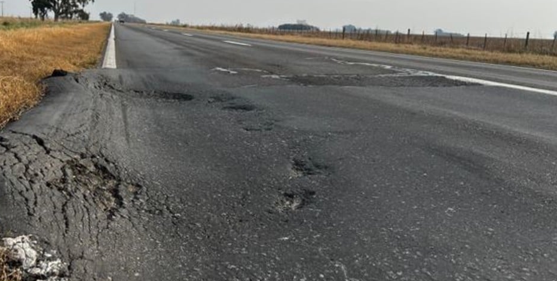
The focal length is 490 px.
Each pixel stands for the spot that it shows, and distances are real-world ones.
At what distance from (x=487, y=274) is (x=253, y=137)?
2393 millimetres

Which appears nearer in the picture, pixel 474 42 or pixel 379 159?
pixel 379 159

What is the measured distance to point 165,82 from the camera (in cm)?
712

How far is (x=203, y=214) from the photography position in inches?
104

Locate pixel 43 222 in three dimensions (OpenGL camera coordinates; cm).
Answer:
(-107, -38, -219)

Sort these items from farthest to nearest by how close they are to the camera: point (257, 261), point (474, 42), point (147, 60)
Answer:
1. point (474, 42)
2. point (147, 60)
3. point (257, 261)

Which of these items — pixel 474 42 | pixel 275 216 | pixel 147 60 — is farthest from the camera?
pixel 474 42

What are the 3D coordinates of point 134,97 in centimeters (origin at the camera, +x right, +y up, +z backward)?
(-174, 52, -584)

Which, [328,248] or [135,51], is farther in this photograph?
[135,51]

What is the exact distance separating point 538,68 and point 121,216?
13.3m

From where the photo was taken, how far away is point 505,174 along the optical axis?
340cm

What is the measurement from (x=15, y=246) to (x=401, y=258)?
65.3 inches

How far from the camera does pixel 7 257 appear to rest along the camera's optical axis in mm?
1880

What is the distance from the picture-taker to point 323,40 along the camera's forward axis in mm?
32535

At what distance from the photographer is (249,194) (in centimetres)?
294

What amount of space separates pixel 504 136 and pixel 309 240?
2.79 meters

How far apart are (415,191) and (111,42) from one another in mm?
18990

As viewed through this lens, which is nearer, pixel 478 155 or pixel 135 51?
pixel 478 155

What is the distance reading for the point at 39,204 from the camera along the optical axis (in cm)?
232

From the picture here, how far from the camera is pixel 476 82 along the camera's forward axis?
826 centimetres

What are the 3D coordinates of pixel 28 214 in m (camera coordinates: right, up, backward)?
(-1.15, -0.34, -2.19)

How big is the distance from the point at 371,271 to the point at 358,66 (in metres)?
9.19

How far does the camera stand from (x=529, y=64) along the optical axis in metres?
14.5
